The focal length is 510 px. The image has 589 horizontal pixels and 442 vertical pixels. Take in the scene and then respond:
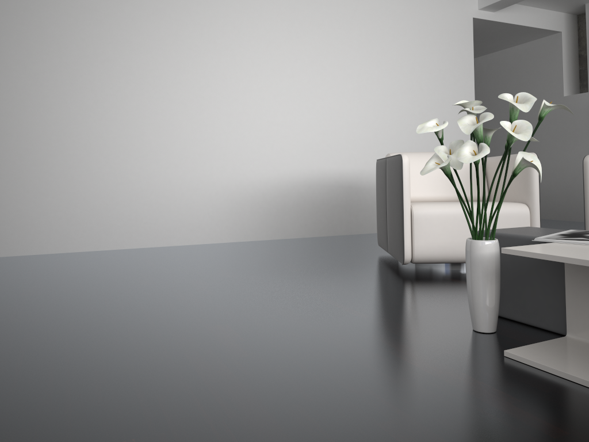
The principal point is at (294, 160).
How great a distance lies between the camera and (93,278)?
275 cm

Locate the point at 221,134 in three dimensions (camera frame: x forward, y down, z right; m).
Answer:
(4.28, -0.21, -0.62)

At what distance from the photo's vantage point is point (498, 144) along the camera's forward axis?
22.8 feet

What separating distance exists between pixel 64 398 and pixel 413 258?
1954 millimetres

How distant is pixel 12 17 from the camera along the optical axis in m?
3.67

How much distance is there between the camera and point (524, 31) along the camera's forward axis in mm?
6073

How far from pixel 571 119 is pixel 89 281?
557 cm

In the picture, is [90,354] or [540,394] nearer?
[540,394]

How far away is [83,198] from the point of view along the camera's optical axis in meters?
3.82

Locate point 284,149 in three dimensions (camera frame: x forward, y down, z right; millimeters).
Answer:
(4514, -91, -90)

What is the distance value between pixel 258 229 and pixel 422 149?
6.29 feet

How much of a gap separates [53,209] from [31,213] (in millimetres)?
142

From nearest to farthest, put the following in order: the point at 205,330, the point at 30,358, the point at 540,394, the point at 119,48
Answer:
the point at 540,394 → the point at 30,358 → the point at 205,330 → the point at 119,48

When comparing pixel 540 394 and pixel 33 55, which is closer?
pixel 540 394

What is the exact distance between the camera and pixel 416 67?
5163 millimetres

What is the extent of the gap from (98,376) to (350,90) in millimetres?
3823

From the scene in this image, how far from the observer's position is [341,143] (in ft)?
15.6

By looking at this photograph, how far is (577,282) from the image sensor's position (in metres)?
1.58

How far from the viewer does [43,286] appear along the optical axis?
8.32ft

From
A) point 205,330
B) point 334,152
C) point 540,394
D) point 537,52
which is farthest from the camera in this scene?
point 537,52

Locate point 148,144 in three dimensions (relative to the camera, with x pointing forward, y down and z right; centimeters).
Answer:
(403, -13, -116)

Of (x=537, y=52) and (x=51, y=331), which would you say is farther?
(x=537, y=52)

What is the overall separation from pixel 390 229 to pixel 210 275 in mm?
1107
